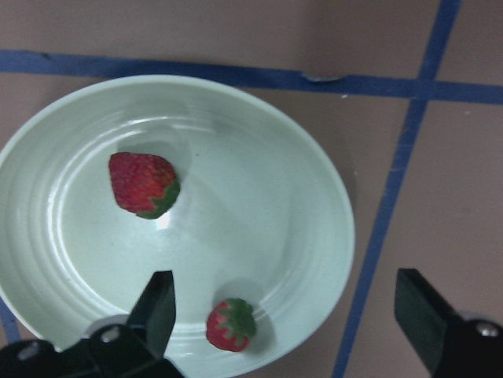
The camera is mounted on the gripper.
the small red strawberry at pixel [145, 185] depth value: 17.9 cm.
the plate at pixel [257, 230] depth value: 21.7 cm.
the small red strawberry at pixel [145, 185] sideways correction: 6.6 cm left.
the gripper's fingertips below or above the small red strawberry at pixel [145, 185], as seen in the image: Below.
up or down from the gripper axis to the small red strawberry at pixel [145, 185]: Up.
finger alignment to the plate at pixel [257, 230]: 1.3 cm left, 0.2 cm up.
